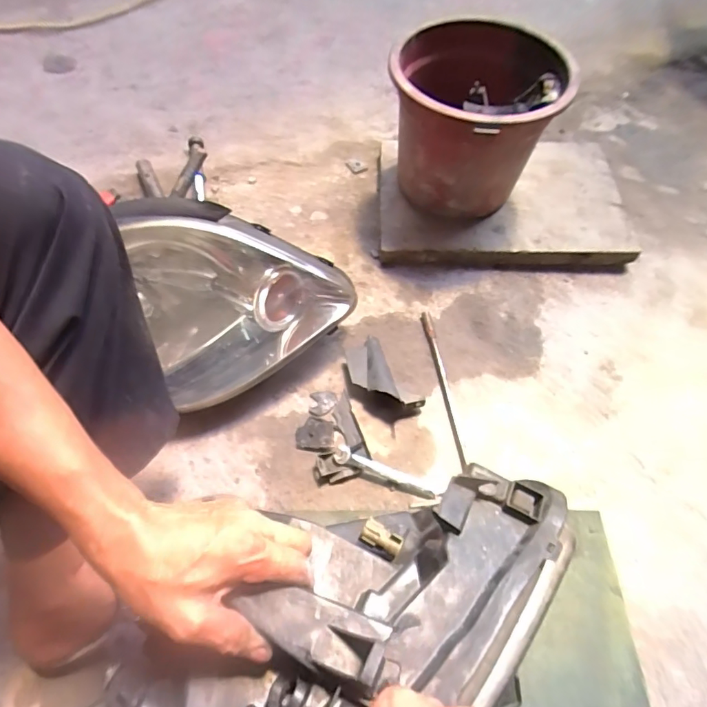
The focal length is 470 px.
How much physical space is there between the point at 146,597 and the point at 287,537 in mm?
94

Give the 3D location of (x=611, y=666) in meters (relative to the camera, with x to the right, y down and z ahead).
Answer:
(0.269, 0.326, 0.500)

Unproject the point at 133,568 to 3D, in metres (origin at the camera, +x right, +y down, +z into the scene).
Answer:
(-0.135, 0.133, 0.291)

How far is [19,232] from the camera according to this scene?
30.5 centimetres

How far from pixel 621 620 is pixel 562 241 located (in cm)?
55.5

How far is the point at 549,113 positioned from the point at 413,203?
242 millimetres

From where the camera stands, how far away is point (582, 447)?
66.7cm

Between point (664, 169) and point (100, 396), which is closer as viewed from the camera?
point (100, 396)

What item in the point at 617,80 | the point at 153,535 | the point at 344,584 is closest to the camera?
the point at 153,535

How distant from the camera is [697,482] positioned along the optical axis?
25.53 inches

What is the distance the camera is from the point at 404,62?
0.774 m

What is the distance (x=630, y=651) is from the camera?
0.508 m

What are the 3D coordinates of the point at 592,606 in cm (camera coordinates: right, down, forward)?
(26.4, 28.0, 52.9)

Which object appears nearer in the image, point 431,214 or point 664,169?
point 431,214

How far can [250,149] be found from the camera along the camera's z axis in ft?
2.932

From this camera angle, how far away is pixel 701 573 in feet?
1.937

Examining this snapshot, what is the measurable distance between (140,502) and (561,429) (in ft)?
1.872

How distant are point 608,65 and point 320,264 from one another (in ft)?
4.059

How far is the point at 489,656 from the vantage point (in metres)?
0.316

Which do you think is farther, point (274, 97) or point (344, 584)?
point (274, 97)

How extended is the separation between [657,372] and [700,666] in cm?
38.7

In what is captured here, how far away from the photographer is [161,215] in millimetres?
542

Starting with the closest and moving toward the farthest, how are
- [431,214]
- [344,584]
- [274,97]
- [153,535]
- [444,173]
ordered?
[153,535] < [344,584] < [444,173] < [431,214] < [274,97]
